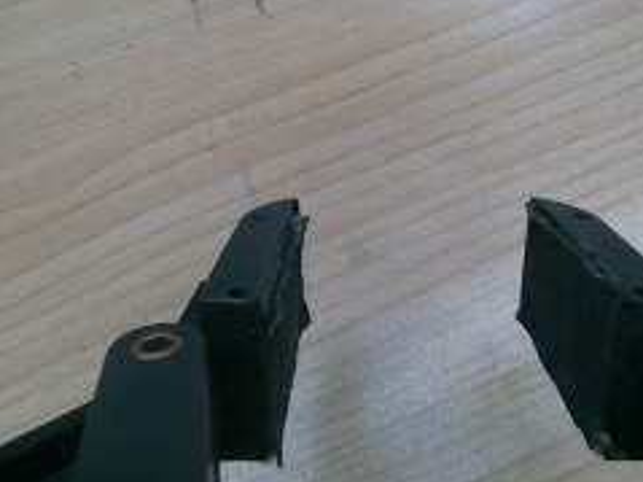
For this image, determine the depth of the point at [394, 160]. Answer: 16.0 centimetres
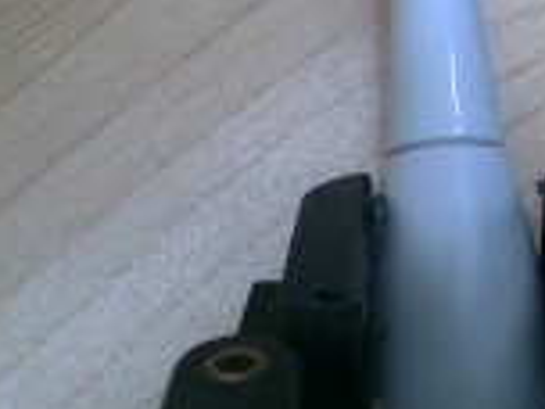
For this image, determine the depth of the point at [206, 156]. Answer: 11.7 centimetres
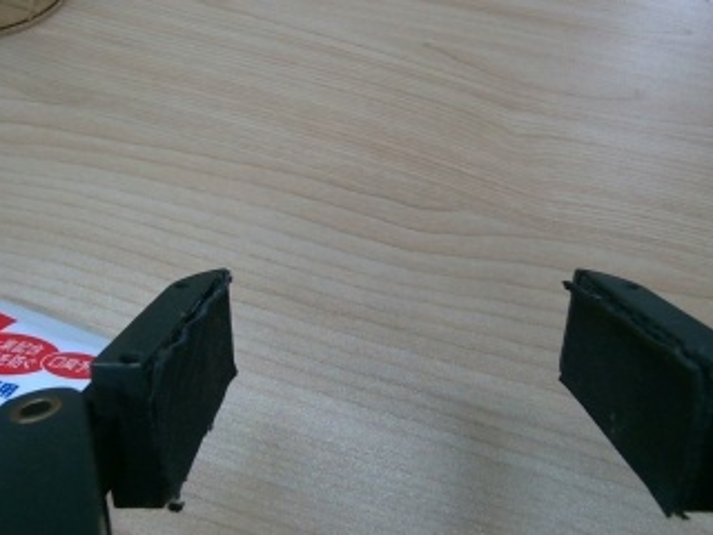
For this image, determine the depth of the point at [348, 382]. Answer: 13.4 centimetres
